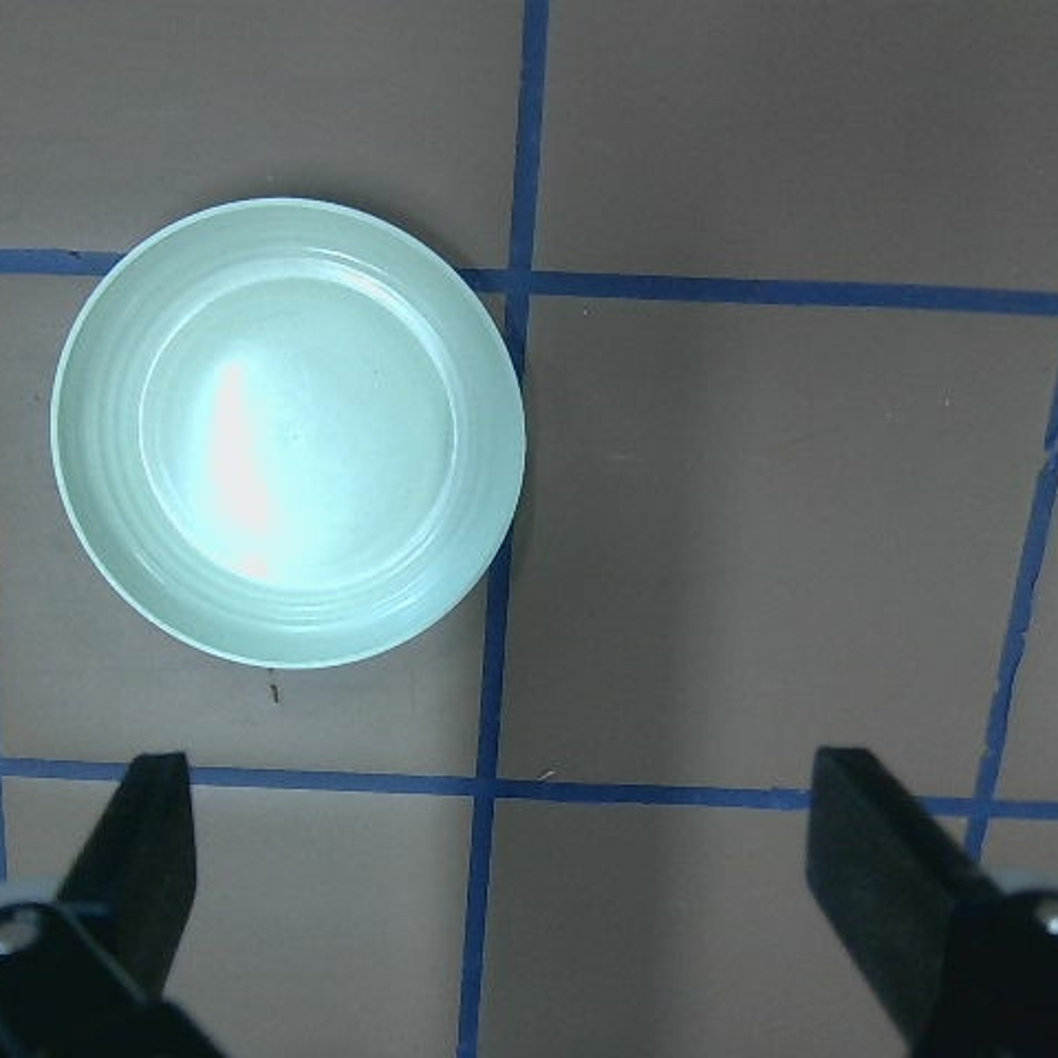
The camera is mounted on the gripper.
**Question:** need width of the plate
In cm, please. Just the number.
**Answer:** 19.8

